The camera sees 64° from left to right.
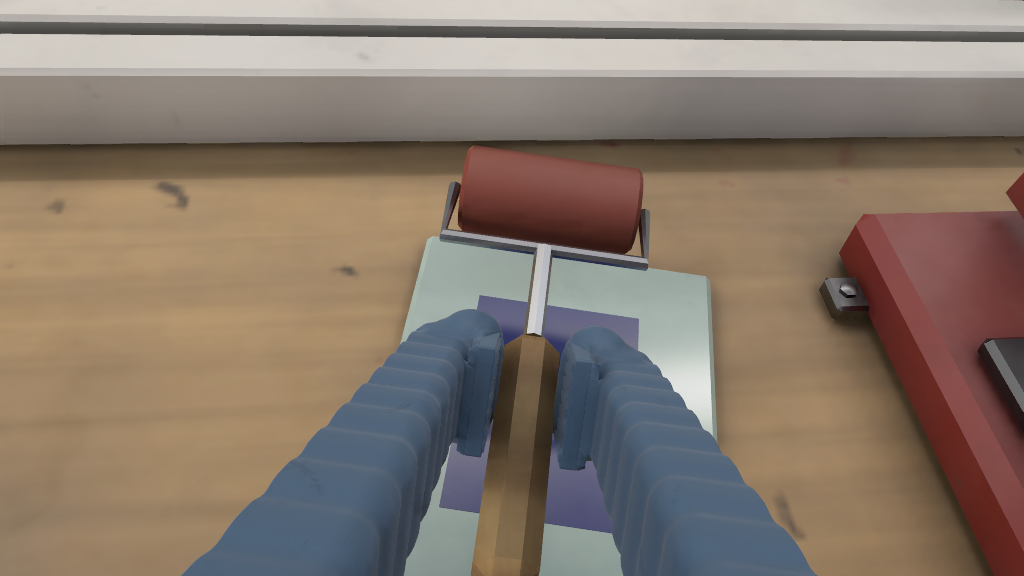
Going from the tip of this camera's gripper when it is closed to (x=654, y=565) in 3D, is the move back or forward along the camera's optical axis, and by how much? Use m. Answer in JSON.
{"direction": "back", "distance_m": 0.144}

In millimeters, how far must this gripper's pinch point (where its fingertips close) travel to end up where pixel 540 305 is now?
41

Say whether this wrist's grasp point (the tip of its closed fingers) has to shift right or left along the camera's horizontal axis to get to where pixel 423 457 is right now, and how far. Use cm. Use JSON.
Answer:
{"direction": "left", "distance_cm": 2.5}

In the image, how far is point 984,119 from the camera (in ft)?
1.816

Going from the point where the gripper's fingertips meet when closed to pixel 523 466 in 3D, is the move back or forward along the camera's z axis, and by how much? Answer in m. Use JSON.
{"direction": "back", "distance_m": 0.022}

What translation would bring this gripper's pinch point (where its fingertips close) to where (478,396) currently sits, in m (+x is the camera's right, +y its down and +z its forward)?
(-0.017, 0.000, -0.033)

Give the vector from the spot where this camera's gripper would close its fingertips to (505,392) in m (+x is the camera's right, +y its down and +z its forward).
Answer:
(-0.008, 0.003, 0.000)

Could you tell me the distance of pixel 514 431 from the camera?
0.941ft

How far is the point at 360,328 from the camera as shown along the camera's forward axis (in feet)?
1.385

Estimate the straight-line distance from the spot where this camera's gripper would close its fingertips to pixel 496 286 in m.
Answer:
0.139

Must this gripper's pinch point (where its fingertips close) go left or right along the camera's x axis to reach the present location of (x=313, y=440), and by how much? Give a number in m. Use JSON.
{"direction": "left", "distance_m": 0.045}

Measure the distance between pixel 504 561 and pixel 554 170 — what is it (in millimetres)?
173

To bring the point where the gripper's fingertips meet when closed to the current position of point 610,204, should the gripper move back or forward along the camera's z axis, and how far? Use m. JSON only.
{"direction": "forward", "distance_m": 0.055}

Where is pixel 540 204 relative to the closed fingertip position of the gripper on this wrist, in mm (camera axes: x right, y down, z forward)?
(7, -73, 56)

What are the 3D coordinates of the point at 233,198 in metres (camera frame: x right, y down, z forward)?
(-0.162, -0.052, 0.473)

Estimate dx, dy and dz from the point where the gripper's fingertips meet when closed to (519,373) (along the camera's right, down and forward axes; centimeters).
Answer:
(-0.3, -0.4, 0.2)

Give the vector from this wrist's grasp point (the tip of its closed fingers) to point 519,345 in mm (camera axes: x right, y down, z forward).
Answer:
(-3, -14, 11)

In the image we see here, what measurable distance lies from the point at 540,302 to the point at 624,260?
4.4 cm

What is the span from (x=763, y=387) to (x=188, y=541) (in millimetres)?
283

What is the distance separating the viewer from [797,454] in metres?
0.396
